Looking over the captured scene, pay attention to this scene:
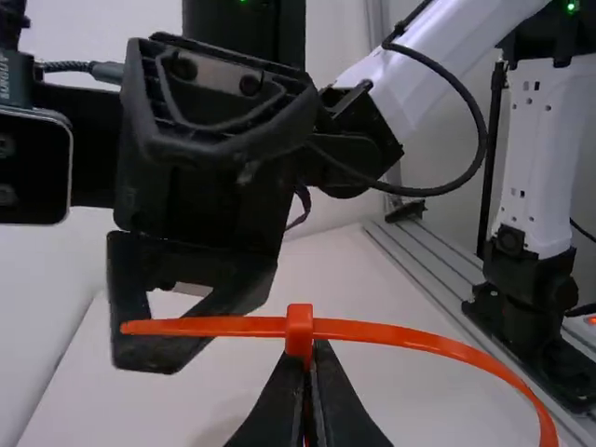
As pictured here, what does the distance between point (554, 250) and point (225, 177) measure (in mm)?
383

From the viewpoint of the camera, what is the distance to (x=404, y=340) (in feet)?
0.295

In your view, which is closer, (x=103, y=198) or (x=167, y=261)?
(x=167, y=261)

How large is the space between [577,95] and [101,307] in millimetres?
913

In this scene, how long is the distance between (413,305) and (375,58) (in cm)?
47.8

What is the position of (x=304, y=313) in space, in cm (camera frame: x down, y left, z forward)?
(2.0, 0.0, 8.5)

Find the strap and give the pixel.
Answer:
(438, 344)

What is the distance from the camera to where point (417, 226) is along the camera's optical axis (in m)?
0.834

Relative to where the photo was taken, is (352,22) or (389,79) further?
(352,22)

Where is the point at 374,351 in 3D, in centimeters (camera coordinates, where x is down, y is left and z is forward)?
(19.1, -10.6, 55.8)

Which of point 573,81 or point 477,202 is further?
point 477,202

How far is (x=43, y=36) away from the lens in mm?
667

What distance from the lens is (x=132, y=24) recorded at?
694 millimetres

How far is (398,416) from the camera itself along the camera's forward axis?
0.453m

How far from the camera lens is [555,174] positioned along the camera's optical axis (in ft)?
1.166

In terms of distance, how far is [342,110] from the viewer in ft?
0.777

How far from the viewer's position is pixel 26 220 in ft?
0.463

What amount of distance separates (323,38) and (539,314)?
673 millimetres
